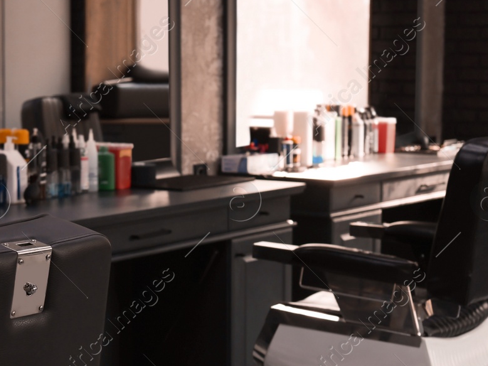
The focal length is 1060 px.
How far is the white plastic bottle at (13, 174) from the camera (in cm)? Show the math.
Edge pixels: (10, 135), (21, 203)
Physical size ~ 22.1 cm
Apparent size = sqrt((21 - 10)**2 + (203 - 135)**2) = 69 px
Distance = focal length * physical size / apparent size = 1060 * 22.1 / 69 = 339.5 cm
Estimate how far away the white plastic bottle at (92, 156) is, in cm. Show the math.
Edge pixels: (89, 128), (93, 192)
Physical size ~ 22.9 cm
Apparent size = sqrt((93 - 89)**2 + (192 - 128)**2) = 64 px
Distance = focal length * physical size / apparent size = 1060 * 22.9 / 64 = 379.3 cm
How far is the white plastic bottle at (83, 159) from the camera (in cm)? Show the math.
Edge pixels: (81, 134), (85, 191)
Physical size ~ 20.6 cm
Apparent size = sqrt((85 - 81)**2 + (191 - 134)**2) = 57 px
Distance = focal length * physical size / apparent size = 1060 * 20.6 / 57 = 383.1 cm
